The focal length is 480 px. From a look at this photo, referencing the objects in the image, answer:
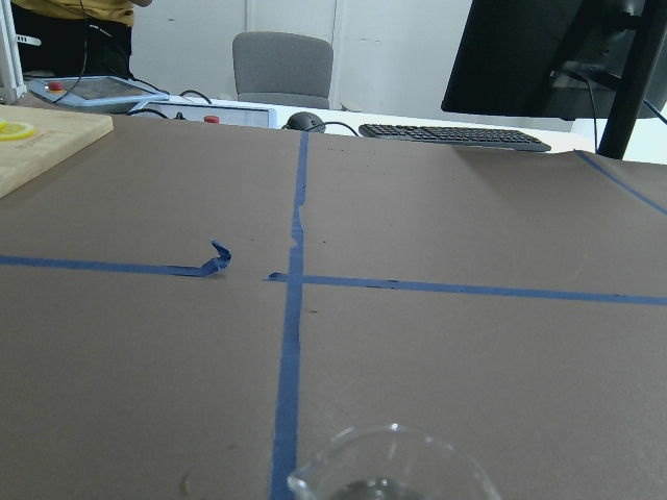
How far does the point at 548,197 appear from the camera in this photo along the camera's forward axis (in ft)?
1.743

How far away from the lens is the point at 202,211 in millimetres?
403

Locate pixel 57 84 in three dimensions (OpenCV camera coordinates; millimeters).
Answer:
(-611, -361, 1061)

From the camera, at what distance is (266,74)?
2.078 meters

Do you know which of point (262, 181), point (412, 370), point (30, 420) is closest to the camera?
point (30, 420)

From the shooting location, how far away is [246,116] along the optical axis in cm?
103.4

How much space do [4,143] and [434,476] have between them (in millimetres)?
474

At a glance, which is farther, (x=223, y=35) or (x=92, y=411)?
(x=223, y=35)

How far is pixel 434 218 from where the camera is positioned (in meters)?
0.445

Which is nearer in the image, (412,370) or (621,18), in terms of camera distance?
(412,370)

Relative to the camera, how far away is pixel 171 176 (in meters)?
0.467

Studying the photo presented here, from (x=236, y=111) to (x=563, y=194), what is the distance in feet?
2.404

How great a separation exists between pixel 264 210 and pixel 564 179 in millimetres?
394

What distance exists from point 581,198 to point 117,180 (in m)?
0.486

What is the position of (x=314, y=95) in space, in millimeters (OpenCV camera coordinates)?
(-93, -695, 2186)

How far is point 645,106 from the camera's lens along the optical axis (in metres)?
0.783

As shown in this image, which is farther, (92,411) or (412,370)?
(412,370)

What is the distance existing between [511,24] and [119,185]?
57.6 centimetres

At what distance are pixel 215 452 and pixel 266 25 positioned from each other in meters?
2.446

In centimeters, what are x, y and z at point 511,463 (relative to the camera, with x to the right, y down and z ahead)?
(7.6, 9.2, 20.7)

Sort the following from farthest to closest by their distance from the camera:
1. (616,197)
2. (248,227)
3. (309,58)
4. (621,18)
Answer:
(309,58)
(621,18)
(616,197)
(248,227)

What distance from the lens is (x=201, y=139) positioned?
0.591 m

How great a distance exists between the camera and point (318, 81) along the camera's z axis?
213.8 centimetres
